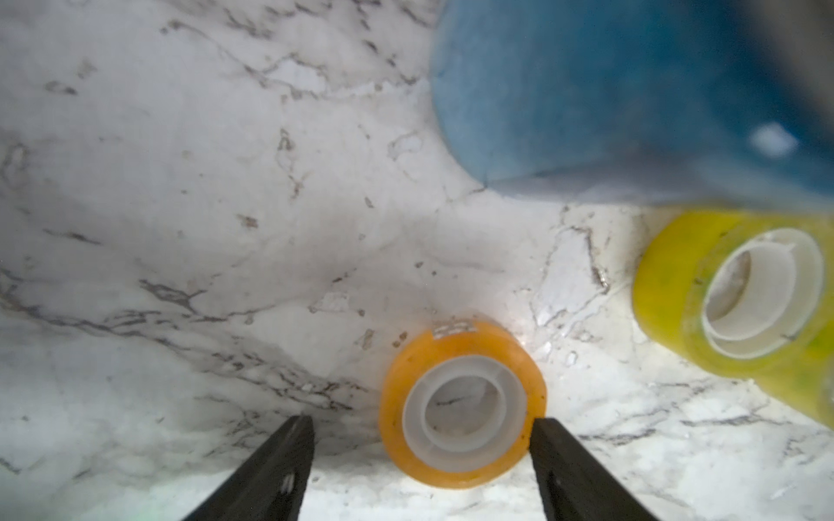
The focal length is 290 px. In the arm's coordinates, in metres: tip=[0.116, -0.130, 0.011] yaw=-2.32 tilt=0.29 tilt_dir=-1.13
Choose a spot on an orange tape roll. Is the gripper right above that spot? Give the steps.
Orange tape roll: pixel (461, 405)
Spot straight below the gripper: (421, 431)
Offset right in the picture ≈ 0.014 m
Offset up in the picture ≈ 0.005 m
Picture right, in the arm's axes = (cos(yaw), sin(yaw)) = (cos(-2.32), sin(-2.32)) = (-0.681, -0.732)
Picture up, in the arm's axes = (-sin(yaw), cos(yaw)) = (0.732, -0.681)
Move = offset right × picture right + offset up × picture up = 0.014 × (-0.681, -0.732) + 0.005 × (0.732, -0.681) = (-0.006, -0.014) m
New position = tip + move = (0.116, -0.130) + (-0.006, -0.014) = (0.110, -0.144) m
Distance to move = √((-0.006)² + (-0.014)²) = 0.015 m
Lined up (within 0.02 m)? 0.015 < 0.02, so yes
